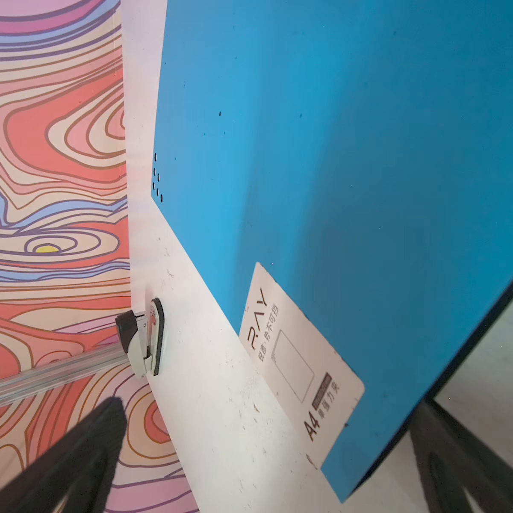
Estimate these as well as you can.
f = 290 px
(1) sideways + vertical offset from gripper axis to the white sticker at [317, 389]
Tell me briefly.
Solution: Move 26 millimetres to the right and 20 millimetres down.
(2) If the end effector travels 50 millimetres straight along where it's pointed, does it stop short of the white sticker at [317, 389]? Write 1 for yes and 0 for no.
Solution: 0
